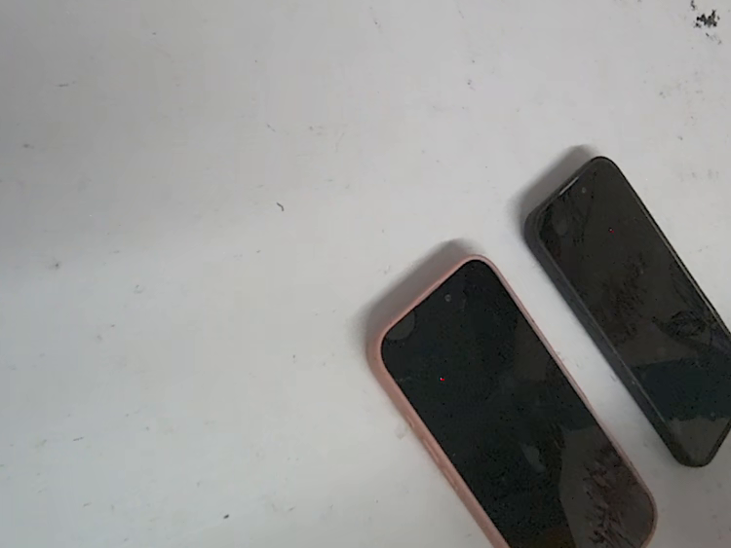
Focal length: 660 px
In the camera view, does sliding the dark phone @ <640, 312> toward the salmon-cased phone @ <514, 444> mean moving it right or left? left
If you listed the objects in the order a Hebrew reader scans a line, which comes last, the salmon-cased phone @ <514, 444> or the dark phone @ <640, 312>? the salmon-cased phone
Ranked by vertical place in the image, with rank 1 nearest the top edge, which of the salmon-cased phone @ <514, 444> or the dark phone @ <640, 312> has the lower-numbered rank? the dark phone
